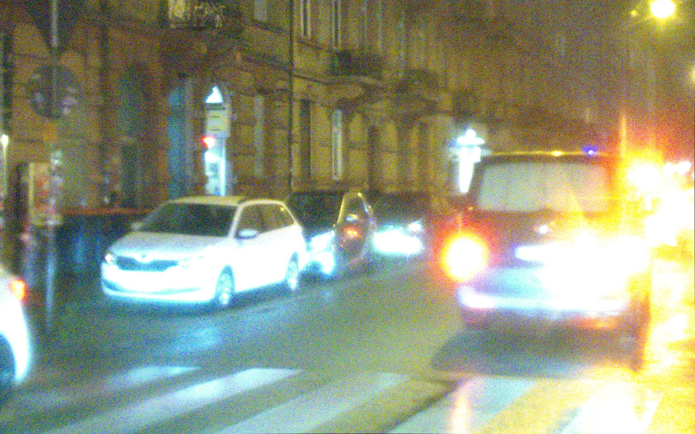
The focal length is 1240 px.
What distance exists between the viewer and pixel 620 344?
12.1 meters

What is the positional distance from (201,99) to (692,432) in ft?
63.0

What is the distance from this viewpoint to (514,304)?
12215 mm

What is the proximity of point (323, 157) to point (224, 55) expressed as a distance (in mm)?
7871

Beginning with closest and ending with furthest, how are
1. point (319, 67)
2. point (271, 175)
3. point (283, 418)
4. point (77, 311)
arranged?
point (283, 418) → point (77, 311) → point (271, 175) → point (319, 67)

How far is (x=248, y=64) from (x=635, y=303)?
56.0 feet

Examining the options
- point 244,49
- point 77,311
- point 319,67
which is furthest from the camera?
point 319,67

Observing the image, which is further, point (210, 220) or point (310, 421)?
point (210, 220)

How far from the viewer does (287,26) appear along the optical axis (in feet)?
99.7

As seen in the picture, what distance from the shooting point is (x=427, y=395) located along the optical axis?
9.10m

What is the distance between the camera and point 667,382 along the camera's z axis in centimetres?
985

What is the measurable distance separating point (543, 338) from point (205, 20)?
49.5ft

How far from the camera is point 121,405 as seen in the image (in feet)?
28.0

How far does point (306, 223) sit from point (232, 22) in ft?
24.0

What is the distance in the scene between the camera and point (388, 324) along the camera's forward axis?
44.7ft

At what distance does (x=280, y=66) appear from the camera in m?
30.1

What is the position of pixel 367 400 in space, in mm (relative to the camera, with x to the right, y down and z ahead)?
(158, 1328, 8832)

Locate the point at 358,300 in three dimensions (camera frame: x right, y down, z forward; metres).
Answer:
(0.18, 1.19, 16.99)

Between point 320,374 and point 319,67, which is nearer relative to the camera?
point 320,374

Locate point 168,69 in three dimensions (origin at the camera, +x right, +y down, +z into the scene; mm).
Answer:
(-3457, -2777, 24202)

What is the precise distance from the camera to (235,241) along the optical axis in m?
16.5

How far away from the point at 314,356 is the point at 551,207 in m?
2.88
